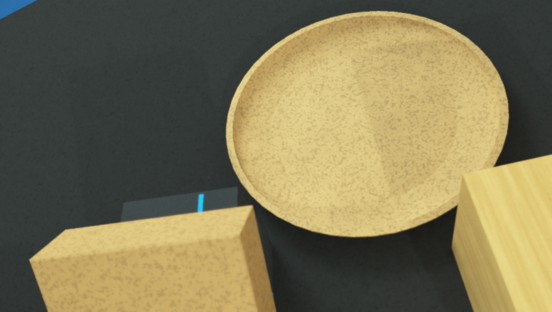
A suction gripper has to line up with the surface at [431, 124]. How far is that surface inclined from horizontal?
approximately 0 degrees

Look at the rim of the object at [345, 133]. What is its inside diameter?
approximately 131 mm

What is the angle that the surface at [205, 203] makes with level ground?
approximately 0 degrees

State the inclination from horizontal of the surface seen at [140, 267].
approximately 50 degrees

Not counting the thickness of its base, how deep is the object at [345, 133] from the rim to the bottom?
approximately 10 mm

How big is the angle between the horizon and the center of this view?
approximately 55 degrees

